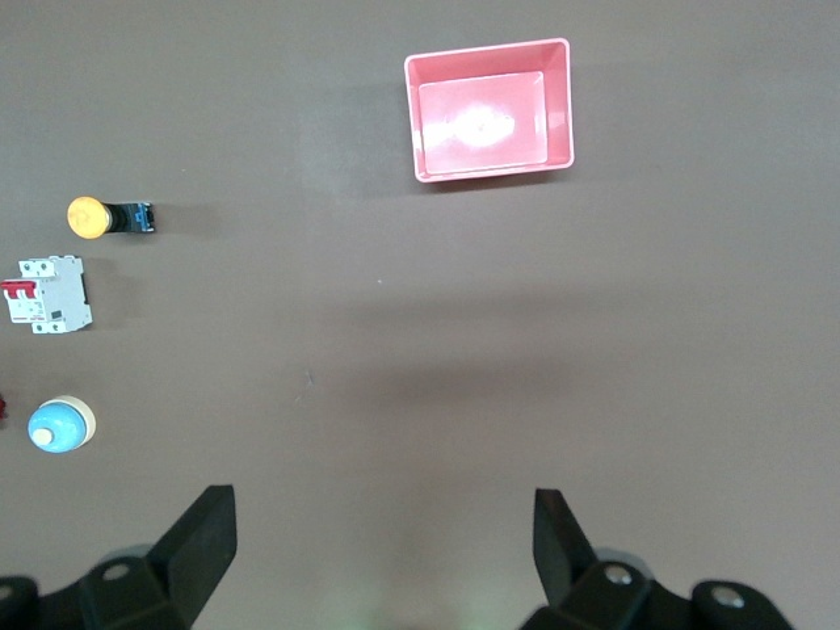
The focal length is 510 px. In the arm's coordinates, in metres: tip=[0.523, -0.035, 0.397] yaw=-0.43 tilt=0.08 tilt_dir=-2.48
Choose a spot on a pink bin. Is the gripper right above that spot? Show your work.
Pink bin: pixel (488, 108)
Spot straight below the gripper: (423, 303)
Error right in the picture ≈ 0.069 m
Error up in the picture ≈ 0.201 m
Picture right, in the arm's axes = (cos(yaw), sin(yaw)) = (cos(-0.43), sin(-0.43)) = (0.909, -0.417)
Picture up, in the arm's axes = (-sin(yaw), cos(yaw)) = (0.417, 0.909)
Move = error right · picture right + error up · picture up = 0.069 · (0.909, -0.417) + 0.201 · (0.417, 0.909) = (0.147, 0.154) m
Goal = tip + move = (0.523, -0.035) + (0.147, 0.154) = (0.670, 0.119) m
Length of the move = √(0.147² + 0.154²) = 0.213 m
Lined up (within 0.02 m)? 0.213 ≥ 0.02, so no
